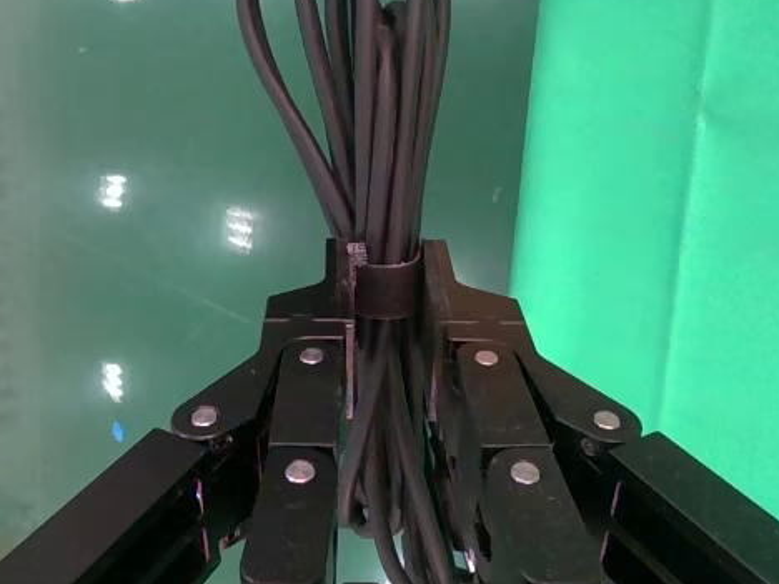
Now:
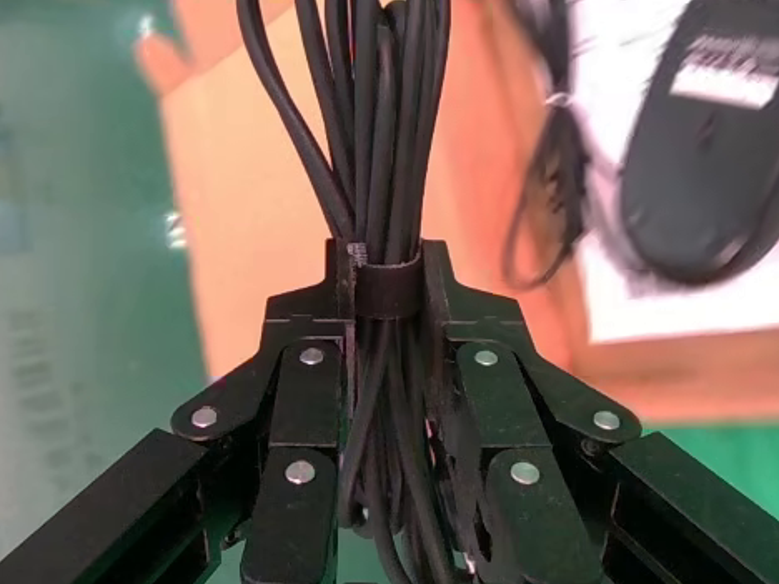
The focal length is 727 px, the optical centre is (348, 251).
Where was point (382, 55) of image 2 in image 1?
moved
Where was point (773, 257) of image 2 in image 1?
out of view
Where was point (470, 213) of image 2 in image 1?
out of view
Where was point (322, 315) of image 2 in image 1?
on the gripper
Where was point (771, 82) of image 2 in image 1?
out of view
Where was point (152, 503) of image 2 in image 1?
on the gripper
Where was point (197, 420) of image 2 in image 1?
on the gripper
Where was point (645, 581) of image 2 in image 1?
on the gripper
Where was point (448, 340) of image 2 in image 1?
on the gripper
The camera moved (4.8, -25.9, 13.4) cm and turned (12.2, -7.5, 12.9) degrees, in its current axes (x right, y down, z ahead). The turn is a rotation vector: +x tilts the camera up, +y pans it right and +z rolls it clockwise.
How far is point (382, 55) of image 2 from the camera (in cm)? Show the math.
Match in image 1: it moved, so can't triangulate
Depth by eye ≈ 14.5 cm
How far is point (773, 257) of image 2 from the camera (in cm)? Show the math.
Match in image 1: out of view, so can't triangulate
Depth by eye ≈ 26.2 cm
